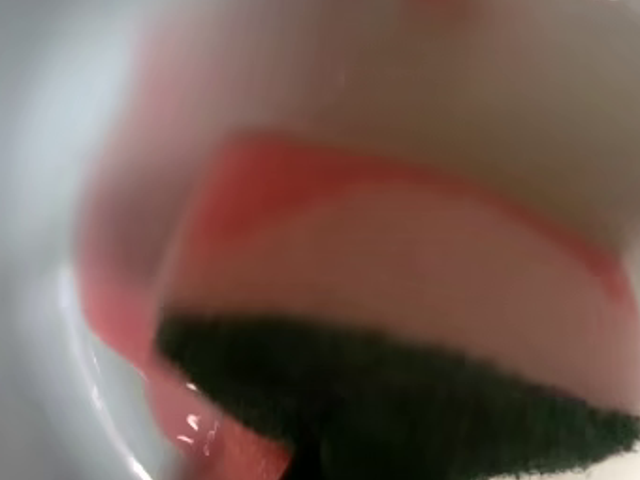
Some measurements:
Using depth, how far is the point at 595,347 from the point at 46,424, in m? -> 0.096 m
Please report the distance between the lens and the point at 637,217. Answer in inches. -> 3.3 in
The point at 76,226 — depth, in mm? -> 100 mm
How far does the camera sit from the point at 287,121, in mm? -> 89 mm
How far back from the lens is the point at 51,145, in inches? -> 3.7 in
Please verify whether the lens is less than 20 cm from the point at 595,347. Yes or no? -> yes
